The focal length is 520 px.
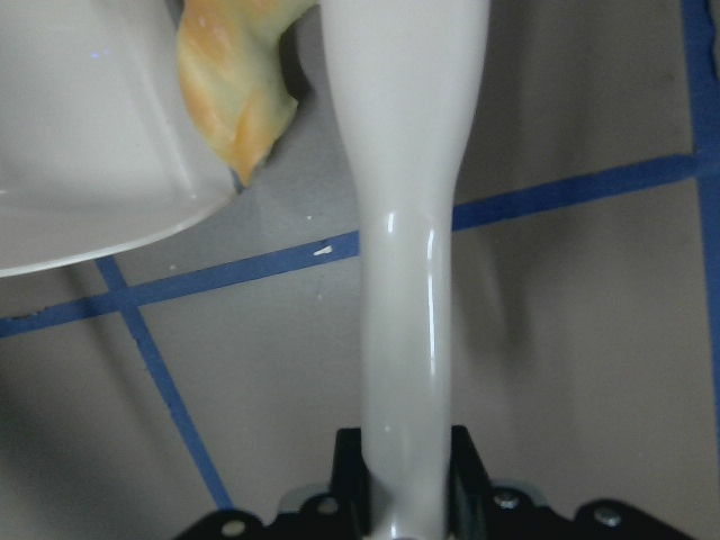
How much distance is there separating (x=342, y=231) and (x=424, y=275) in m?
0.089

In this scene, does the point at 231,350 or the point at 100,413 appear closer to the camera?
the point at 231,350

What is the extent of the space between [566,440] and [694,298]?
0.080 m

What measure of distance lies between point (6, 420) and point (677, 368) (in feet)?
1.066

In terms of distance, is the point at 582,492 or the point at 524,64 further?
the point at 582,492

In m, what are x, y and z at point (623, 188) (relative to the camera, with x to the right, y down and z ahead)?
(0.093, -0.030, 0.184)

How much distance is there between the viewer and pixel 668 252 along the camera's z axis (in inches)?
7.50

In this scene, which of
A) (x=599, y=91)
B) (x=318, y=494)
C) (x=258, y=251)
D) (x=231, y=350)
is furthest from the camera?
(x=231, y=350)

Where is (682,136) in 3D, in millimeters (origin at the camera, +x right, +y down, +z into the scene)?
(108, -46, 175)

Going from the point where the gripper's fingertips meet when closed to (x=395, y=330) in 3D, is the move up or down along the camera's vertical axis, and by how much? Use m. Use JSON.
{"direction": "up", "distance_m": 0.044}

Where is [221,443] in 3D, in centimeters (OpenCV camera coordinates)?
(-7.0, 8.5, 25.9)

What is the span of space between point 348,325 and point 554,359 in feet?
0.282

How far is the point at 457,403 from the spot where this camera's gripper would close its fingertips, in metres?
0.075

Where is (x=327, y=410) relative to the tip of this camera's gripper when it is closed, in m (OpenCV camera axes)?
(-0.028, 0.006, 0.081)

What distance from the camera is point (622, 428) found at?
8.70 inches

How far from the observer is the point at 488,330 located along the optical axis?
21.3cm

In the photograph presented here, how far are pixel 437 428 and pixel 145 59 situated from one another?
0.531ft

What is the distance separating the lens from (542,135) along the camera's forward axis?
0.181 m

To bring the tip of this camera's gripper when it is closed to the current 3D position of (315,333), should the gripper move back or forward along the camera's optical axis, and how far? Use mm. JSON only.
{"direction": "forward", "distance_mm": 66}

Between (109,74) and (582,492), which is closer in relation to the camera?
(109,74)

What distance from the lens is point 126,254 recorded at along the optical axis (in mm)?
226

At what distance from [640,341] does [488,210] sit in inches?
3.18

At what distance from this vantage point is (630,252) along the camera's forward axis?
193 mm

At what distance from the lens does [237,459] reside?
0.858 ft

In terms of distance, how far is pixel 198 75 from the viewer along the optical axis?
16.6 centimetres

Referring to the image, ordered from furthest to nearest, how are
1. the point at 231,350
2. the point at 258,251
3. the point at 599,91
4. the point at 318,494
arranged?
the point at 231,350
the point at 258,251
the point at 599,91
the point at 318,494

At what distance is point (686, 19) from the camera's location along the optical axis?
0.532 ft
